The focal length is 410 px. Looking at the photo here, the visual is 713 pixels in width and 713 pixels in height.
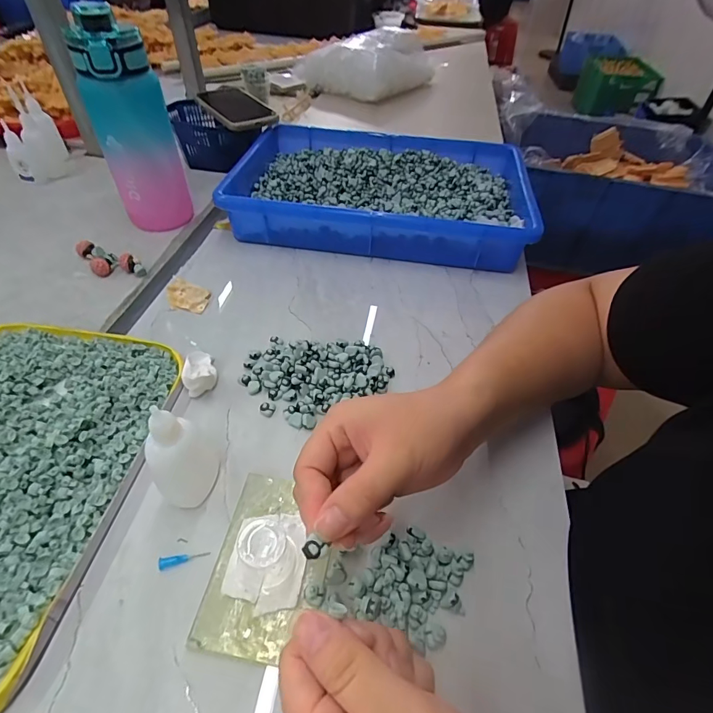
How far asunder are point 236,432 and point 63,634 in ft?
0.506

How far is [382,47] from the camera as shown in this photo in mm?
888

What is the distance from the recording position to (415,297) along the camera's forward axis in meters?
0.455

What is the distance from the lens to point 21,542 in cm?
25.3

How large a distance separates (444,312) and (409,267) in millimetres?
84

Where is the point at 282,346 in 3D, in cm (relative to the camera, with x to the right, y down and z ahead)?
(-7.0, -1.0, 38.8)

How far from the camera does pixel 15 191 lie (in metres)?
0.568

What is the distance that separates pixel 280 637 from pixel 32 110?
0.762 metres

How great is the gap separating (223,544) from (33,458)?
14.2 centimetres

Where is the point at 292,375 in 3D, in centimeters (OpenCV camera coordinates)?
(-5.6, 1.6, 35.7)

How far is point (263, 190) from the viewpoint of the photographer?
541 millimetres

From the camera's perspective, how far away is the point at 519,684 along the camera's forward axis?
229mm

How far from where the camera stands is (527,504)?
29.8cm

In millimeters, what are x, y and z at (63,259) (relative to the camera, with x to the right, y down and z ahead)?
(-340, -112, 476)

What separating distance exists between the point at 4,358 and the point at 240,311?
20.1 cm

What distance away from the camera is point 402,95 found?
3.105 ft

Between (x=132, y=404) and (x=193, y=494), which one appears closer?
(x=193, y=494)

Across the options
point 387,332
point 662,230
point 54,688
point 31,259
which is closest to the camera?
point 54,688

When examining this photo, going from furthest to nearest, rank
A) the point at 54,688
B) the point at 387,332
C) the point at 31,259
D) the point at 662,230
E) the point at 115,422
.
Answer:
1. the point at 662,230
2. the point at 31,259
3. the point at 387,332
4. the point at 115,422
5. the point at 54,688

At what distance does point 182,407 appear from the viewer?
1.118 feet

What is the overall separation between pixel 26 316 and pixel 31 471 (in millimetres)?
212

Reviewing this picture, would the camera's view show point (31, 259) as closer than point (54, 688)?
No
